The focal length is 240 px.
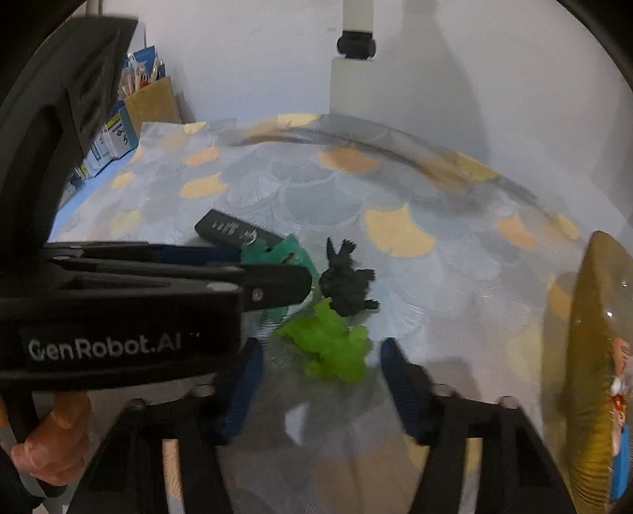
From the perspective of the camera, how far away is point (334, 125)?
0.646 ft

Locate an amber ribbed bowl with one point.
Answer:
[585,336]

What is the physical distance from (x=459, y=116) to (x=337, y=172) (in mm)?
175

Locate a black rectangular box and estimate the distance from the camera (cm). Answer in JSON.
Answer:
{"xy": [229, 229], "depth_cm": 16.0}

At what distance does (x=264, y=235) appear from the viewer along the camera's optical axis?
154mm

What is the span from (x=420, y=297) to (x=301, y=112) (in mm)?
295

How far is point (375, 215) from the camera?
0.571ft

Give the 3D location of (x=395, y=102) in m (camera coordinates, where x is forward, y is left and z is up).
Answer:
(0.224, -0.091, 0.209)

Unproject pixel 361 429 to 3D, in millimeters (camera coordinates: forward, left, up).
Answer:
(102, -21, -74)

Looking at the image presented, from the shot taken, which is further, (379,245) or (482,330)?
(379,245)

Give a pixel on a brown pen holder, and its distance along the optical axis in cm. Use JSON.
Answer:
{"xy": [151, 102], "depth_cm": 25.4}

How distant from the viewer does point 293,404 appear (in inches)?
4.32

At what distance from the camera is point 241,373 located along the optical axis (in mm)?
81

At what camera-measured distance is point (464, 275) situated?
153 mm

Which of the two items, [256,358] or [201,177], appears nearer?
[256,358]

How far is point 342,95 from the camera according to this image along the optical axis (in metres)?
0.18

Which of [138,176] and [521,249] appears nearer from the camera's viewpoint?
[521,249]

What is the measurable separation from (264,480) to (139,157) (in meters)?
0.45

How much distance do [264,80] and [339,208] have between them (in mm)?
263

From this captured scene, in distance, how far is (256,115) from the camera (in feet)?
1.02
